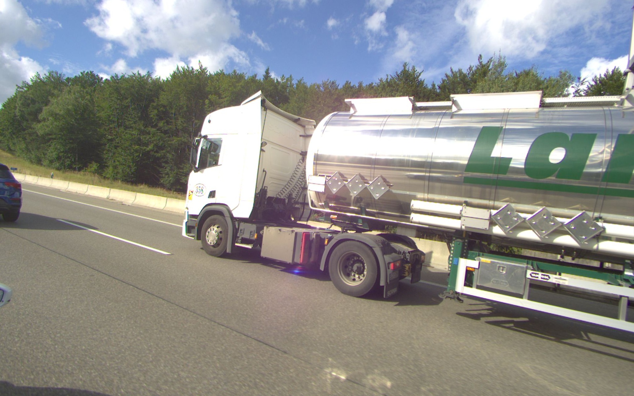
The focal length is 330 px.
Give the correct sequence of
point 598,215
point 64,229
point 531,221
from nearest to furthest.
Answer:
point 598,215
point 531,221
point 64,229

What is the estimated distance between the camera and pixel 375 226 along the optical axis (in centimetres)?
652

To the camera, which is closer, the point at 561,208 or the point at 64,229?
the point at 561,208

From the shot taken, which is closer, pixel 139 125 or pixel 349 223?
pixel 349 223

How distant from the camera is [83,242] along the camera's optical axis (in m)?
7.51

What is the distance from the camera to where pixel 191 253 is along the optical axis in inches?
309

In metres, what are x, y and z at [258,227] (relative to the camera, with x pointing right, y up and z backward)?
(-1.31, -0.43, -7.07)

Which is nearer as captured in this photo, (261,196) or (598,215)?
(598,215)

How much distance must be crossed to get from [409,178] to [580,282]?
347 centimetres

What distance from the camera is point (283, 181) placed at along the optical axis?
6.86 m

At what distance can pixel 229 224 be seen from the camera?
7918 millimetres

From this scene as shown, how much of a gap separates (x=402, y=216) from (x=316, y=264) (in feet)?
6.13

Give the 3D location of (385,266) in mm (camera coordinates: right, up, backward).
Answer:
(1216, -1043, -5925)

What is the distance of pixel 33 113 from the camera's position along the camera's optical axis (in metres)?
72.8

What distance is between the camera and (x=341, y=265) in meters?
6.59

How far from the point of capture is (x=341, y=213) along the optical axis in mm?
6703

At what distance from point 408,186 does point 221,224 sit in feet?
14.6

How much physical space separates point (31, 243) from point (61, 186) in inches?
1076

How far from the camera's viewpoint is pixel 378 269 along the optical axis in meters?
5.82

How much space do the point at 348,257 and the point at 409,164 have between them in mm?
2340

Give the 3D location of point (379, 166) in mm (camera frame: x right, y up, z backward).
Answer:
(1096, 694, -5870)

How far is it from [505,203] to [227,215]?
5.64m

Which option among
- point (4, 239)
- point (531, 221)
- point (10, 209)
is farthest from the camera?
point (10, 209)
